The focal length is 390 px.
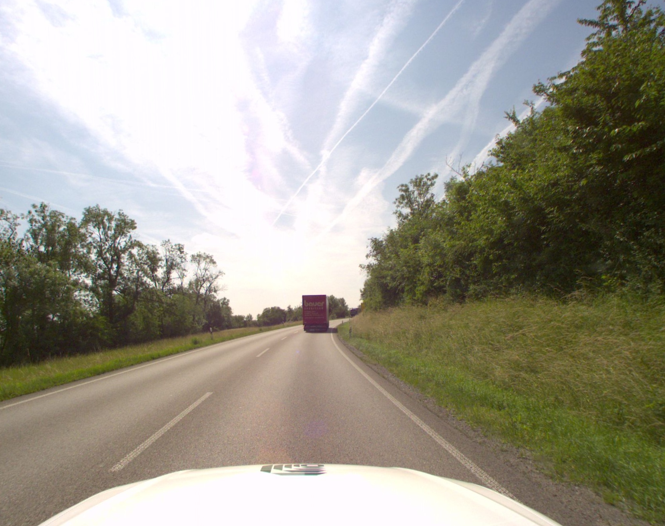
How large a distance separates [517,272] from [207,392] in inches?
425

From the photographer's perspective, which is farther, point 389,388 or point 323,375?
point 323,375

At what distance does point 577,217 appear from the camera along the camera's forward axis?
11.2m

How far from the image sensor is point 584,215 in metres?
11.1

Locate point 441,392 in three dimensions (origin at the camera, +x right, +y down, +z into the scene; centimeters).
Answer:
(211, 253, 768)

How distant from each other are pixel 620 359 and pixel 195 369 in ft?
33.7

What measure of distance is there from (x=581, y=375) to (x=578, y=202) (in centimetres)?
630

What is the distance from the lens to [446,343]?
13.3 m

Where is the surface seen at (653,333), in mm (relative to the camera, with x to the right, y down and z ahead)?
(5189, 1191, 6941)

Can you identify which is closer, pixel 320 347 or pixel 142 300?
pixel 320 347

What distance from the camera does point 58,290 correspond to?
31.2 meters

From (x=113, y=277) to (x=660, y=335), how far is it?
205ft

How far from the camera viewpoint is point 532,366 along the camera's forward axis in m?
8.23

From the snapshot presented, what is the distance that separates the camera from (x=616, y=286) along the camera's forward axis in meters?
9.30

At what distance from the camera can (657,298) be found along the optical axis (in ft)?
26.8

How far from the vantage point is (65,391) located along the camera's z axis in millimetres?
7892

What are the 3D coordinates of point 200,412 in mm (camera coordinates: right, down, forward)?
(-2204, 2433, 5955)

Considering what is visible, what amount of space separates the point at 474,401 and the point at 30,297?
119 feet

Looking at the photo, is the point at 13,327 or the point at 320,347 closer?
the point at 320,347

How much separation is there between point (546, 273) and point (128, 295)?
5998cm

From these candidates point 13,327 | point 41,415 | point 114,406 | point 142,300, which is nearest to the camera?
point 41,415

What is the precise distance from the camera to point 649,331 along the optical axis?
22.6 ft

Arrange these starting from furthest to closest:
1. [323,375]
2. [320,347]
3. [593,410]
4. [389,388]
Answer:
[320,347] → [323,375] → [389,388] → [593,410]
